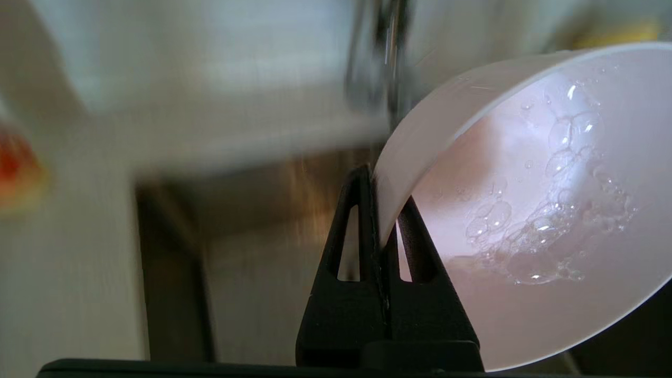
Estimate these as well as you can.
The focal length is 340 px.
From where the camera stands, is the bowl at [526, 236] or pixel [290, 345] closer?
the bowl at [526, 236]
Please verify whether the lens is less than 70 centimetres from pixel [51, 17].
yes
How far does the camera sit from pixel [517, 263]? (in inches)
7.0 inches
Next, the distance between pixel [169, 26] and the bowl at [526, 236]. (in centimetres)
37.2 centimetres
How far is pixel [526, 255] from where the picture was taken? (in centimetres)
17.7 centimetres
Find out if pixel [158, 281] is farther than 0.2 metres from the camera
yes
